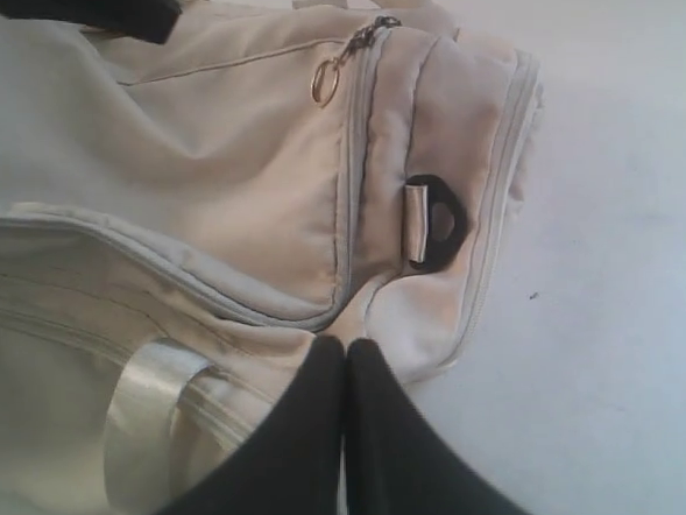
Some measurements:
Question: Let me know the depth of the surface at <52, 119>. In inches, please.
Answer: about 12.5 inches

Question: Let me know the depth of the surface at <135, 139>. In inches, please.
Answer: about 13.0 inches

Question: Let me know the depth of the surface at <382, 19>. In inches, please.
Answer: about 11.2 inches

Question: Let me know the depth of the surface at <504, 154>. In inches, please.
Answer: about 10.7 inches

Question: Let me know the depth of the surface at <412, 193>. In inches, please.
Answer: about 10.7 inches

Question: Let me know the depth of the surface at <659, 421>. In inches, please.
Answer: about 12.7 inches

